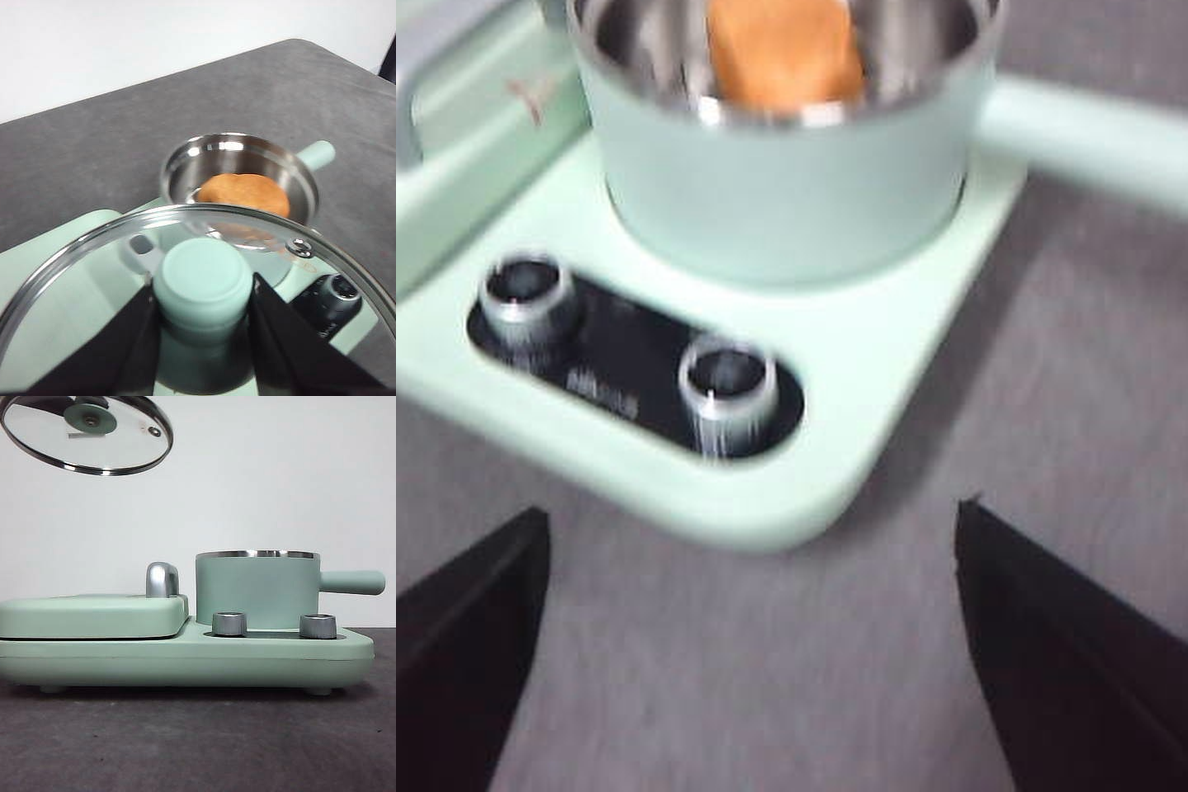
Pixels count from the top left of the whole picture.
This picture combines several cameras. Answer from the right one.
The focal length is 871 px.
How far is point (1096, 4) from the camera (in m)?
0.540
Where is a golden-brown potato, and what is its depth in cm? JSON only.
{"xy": [780, 34], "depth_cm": 30.4}
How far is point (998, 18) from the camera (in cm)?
29.4
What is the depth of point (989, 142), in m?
0.312
